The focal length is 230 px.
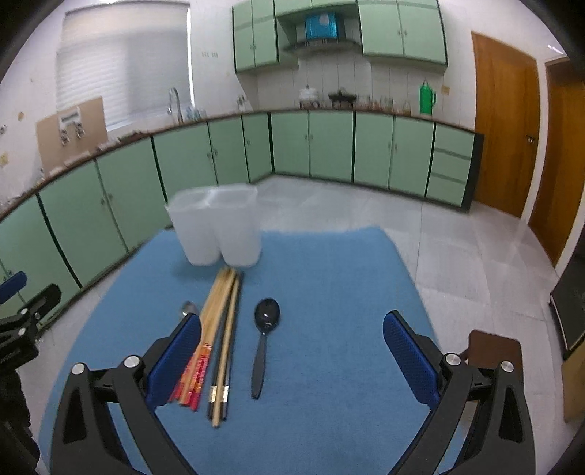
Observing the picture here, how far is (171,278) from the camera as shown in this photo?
0.37 m

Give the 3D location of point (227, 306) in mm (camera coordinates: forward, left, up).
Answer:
(311, 94, -84)

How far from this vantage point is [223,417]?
179 millimetres

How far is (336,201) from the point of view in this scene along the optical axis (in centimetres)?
185.0

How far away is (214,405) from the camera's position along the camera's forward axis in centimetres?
18.8

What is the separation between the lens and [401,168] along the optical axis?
176.9 centimetres

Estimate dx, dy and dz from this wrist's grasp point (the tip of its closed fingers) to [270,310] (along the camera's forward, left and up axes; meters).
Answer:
(0.159, 0.031, -0.045)

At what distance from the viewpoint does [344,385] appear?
0.21 metres

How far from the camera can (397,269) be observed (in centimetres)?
36.4

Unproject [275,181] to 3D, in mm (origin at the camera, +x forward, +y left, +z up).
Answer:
(2352, 184, 729)

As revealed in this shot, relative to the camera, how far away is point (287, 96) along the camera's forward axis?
2.41 m

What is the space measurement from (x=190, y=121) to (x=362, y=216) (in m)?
1.51

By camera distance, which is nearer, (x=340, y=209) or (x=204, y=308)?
(x=204, y=308)

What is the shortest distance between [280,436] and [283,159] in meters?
2.51

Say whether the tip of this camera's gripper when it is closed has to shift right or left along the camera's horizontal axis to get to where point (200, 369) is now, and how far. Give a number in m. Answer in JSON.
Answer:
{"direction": "left", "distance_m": 0.112}

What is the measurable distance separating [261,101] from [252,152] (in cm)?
118.5

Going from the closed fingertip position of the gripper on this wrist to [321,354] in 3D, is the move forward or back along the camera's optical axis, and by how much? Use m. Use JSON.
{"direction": "forward", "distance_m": 0.118}

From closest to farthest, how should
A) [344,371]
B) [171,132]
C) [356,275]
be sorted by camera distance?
[344,371] → [356,275] → [171,132]

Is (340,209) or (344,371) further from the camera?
(340,209)

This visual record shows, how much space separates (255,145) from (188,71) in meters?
1.16

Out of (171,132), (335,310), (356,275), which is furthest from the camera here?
(171,132)

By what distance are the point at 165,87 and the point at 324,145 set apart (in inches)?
67.85

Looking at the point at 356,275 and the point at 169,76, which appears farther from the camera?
the point at 169,76

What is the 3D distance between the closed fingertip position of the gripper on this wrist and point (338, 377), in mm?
150

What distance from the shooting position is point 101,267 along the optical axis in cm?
107.6

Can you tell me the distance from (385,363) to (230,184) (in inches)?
78.34

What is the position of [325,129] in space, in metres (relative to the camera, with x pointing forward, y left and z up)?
(1.938, -0.323, 1.153)
